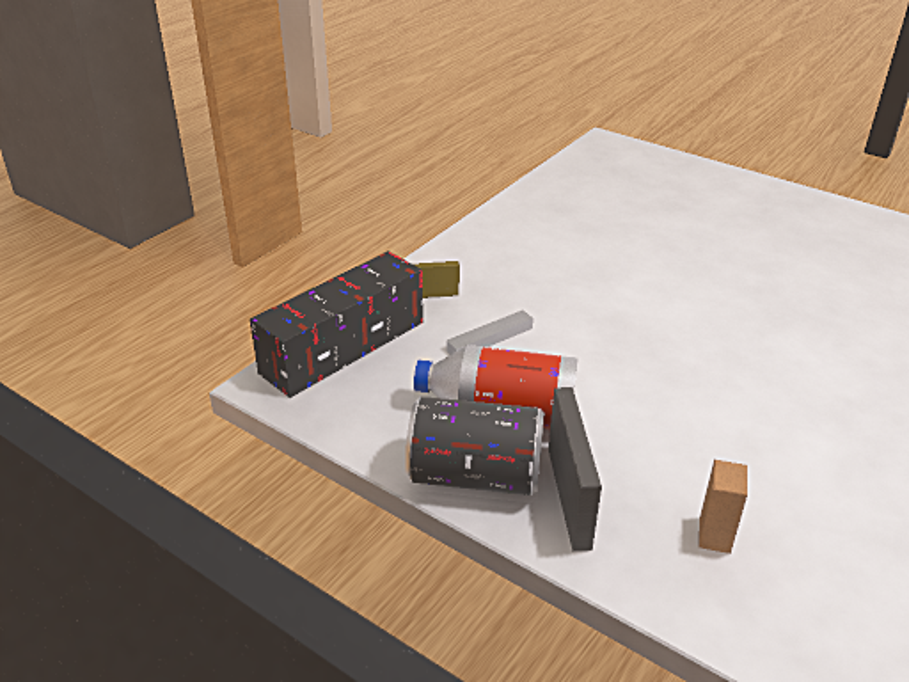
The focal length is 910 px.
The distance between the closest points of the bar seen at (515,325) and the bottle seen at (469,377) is 46 millimeters.
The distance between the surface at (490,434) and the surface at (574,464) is 74 millimeters.
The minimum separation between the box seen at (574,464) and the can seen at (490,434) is 9 millimeters.
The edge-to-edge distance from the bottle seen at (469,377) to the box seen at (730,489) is 133 millimeters.
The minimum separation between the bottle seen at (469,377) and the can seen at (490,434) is 14 millimeters.
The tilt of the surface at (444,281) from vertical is 0°.
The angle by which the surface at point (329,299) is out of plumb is 90°.
